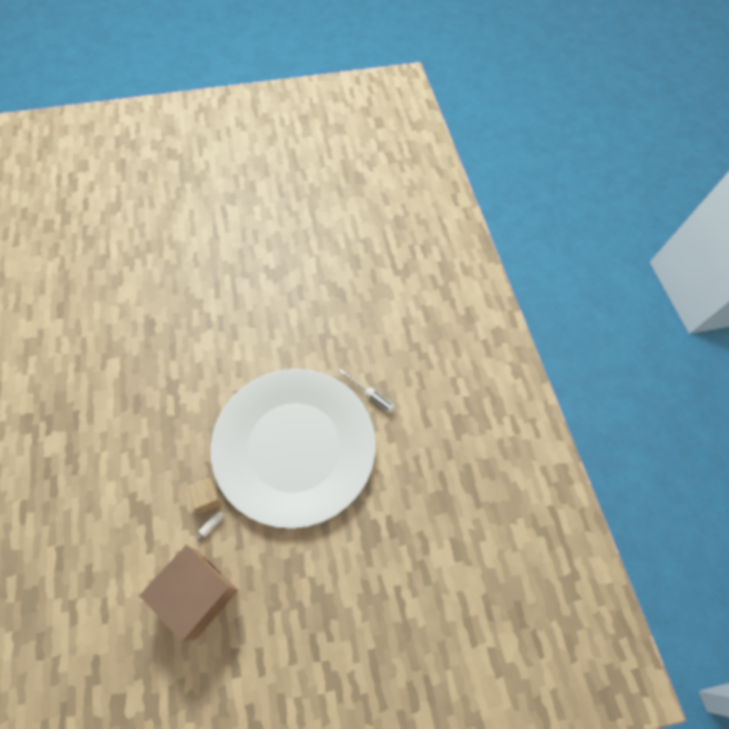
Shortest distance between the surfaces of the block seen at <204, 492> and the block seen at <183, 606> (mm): 51 millimetres
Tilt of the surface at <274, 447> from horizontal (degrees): 0 degrees
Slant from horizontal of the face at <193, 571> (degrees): 0 degrees
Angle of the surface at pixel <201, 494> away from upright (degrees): 90 degrees
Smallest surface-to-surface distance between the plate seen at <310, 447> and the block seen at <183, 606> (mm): 74 millimetres
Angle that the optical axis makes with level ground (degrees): 64 degrees
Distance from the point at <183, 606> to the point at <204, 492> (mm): 150 millimetres
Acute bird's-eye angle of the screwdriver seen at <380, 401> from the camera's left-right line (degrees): 38 degrees
